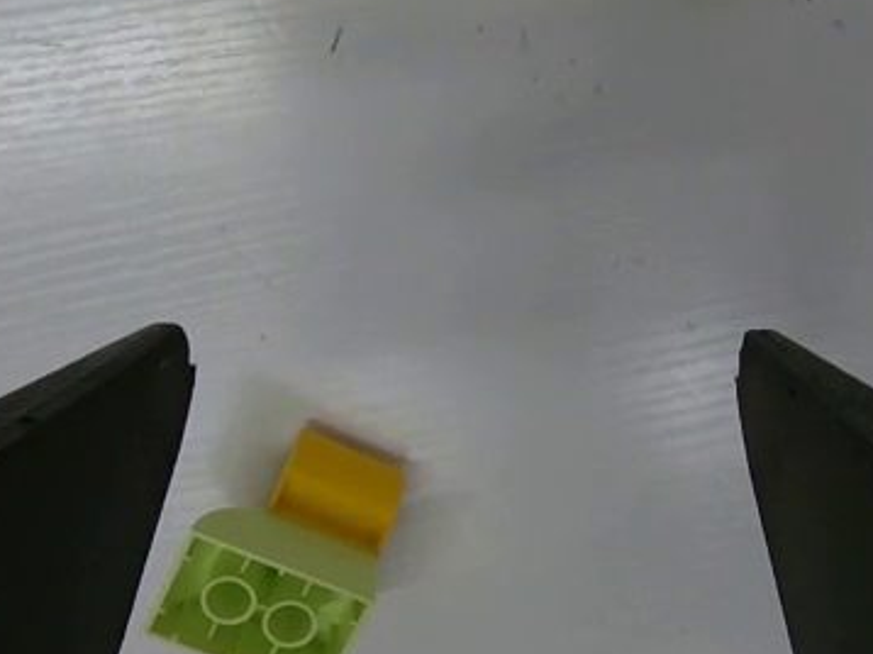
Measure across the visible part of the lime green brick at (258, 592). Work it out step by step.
True size ≈ 4.5 cm
Endpoints: (182, 562), (354, 631)
Size in pixels = √((354 − 182)² + (631 − 562)²) = 185 px
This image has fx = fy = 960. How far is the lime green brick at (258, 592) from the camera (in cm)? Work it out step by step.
Distance from the camera = focal length × true size / size in pixels = 960 × 4.5 / 185 = 23.4 cm
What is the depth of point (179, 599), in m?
0.23
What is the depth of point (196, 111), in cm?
23.8
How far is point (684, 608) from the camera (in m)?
0.29
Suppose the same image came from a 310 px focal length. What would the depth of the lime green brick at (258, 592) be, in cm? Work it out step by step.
Distance from the camera = focal length × true size / size in pixels = 310 × 4.5 / 185 = 7.5 cm
